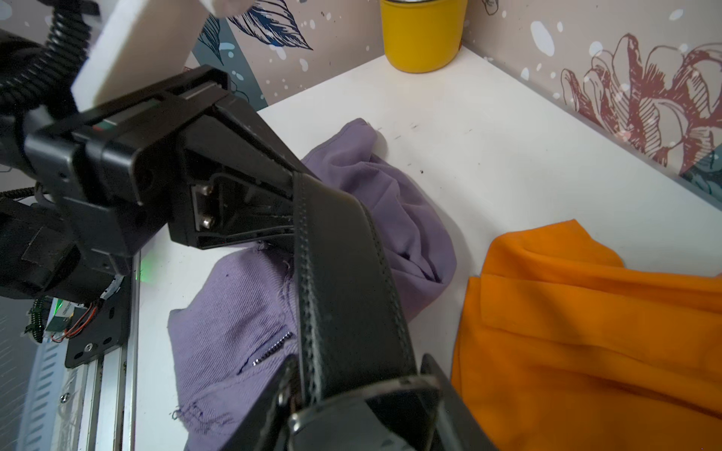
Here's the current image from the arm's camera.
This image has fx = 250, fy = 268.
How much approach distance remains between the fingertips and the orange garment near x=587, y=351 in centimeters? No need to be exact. around 9 centimetres
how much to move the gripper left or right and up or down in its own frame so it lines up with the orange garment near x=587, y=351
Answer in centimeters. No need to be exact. 20 centimetres right, then 10 centimetres down
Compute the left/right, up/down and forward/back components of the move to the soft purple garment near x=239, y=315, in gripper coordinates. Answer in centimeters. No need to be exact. 8 centimetres left, then 3 centimetres down, then 6 centimetres forward
